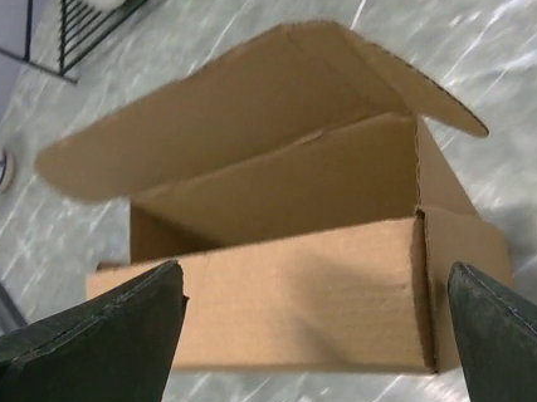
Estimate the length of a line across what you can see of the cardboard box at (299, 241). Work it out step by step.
True span ≈ 11.0 cm
Edges: (224, 54), (351, 369)
Apparent span = √((351 - 224)² + (369 - 54)²) = 340 px
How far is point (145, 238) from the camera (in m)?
0.269
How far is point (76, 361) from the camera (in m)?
0.088
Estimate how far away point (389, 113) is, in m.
0.179
